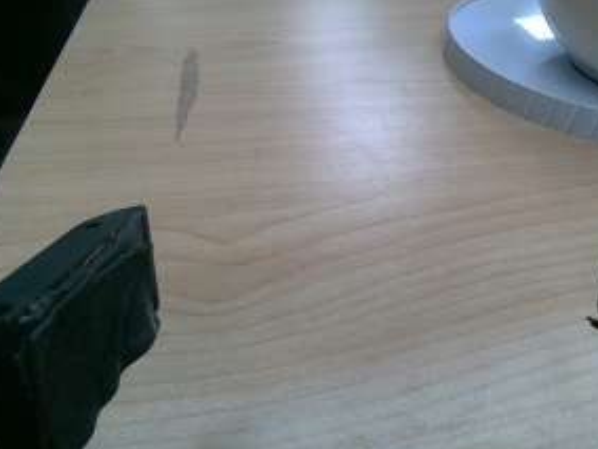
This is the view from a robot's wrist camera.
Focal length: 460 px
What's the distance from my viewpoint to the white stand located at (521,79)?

approximately 21.6 centimetres

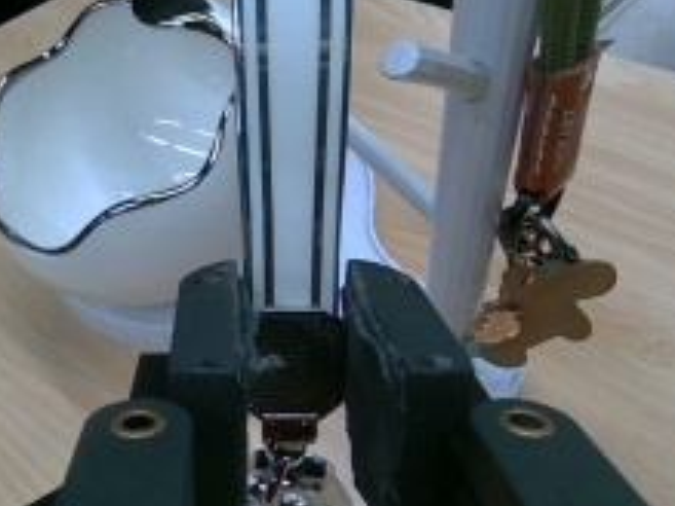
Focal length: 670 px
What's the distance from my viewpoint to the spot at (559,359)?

approximately 27.4 centimetres

